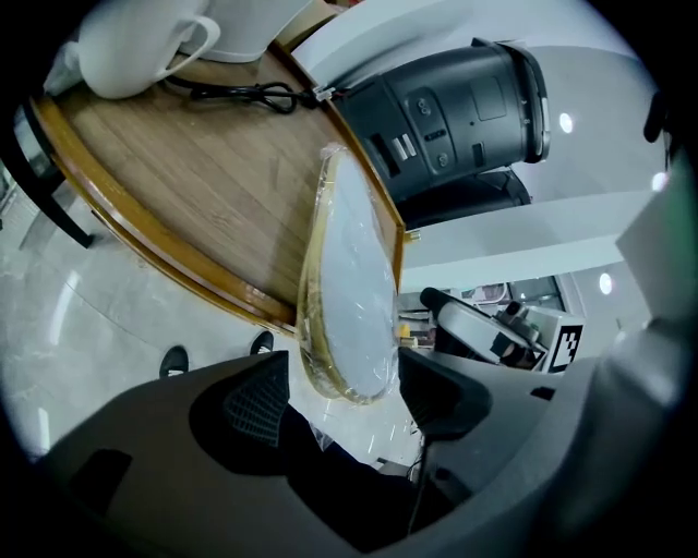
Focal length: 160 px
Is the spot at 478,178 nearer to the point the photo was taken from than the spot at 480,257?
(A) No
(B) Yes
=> A
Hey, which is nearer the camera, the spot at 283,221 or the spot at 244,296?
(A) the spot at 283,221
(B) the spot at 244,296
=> B
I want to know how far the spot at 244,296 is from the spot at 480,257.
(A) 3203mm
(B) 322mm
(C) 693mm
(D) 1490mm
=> C
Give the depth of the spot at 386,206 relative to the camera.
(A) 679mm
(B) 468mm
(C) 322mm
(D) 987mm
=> C
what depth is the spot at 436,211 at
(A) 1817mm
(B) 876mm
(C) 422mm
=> B
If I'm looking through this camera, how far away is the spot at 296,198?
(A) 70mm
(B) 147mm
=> B
